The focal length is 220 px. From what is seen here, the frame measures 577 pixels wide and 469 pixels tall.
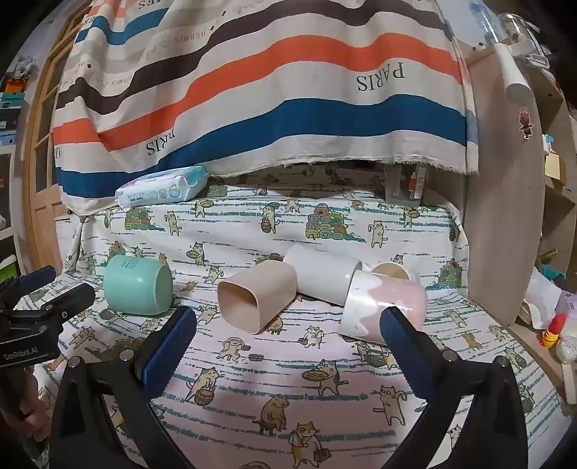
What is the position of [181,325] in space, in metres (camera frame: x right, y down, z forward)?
(-0.050, 0.039, 0.090)

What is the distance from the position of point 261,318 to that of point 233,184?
0.34 m

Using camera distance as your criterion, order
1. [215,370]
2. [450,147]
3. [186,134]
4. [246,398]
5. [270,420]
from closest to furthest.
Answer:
1. [270,420]
2. [246,398]
3. [215,370]
4. [450,147]
5. [186,134]

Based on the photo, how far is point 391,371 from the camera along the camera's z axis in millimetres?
196

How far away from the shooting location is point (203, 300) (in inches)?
13.30

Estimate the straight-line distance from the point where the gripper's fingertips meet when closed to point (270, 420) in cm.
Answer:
11.8

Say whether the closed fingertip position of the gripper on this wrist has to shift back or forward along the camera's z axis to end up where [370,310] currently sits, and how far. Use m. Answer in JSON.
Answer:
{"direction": "forward", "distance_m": 0.087}

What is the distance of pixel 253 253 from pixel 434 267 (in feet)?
1.24

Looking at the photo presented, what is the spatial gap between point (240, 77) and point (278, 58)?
89 millimetres

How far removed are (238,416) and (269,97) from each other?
46.1cm

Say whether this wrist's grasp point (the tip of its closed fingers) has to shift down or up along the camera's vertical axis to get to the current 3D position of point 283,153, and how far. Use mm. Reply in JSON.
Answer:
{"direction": "up", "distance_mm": 186}

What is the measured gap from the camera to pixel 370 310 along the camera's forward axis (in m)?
0.22

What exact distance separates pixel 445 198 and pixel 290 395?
0.48 metres

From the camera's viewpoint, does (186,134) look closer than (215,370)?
No

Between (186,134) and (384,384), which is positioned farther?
(186,134)

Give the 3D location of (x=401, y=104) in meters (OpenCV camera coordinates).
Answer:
(0.183, -0.226, 0.274)

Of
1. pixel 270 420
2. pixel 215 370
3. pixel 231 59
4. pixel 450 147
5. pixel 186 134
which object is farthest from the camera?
pixel 186 134

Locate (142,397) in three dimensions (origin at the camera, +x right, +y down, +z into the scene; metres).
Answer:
(-0.046, 0.048, 0.045)

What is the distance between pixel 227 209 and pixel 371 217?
26.3cm

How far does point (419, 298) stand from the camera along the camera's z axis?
20.7 centimetres

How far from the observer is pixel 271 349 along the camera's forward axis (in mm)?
240

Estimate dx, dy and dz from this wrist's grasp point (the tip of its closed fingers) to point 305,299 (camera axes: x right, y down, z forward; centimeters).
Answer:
(2.7, 5.5, 22.5)

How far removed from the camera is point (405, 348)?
7.7 cm

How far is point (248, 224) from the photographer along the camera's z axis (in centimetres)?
39.6

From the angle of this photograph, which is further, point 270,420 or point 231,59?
point 231,59

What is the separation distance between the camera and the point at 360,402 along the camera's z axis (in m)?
0.16

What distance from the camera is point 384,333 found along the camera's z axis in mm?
101
